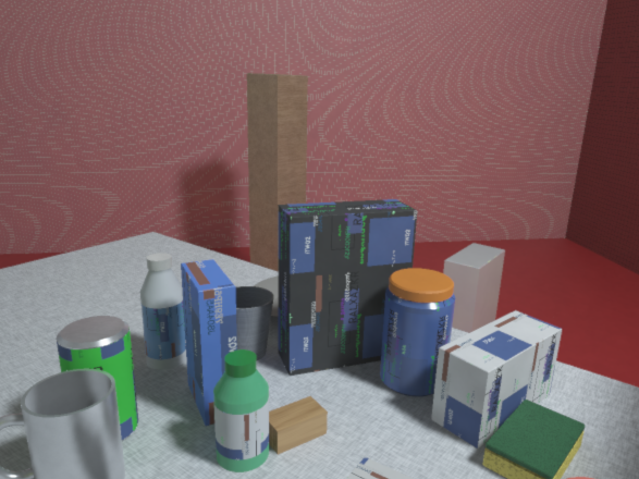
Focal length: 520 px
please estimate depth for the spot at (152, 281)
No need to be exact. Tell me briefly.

26 inches from the camera.

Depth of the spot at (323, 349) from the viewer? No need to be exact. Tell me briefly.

That's 27 inches.

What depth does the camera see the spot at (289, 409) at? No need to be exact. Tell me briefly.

Roughly 22 inches.

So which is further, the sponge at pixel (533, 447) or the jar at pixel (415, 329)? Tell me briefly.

Looks like the jar.

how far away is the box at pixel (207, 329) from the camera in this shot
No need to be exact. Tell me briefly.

That's 21 inches.

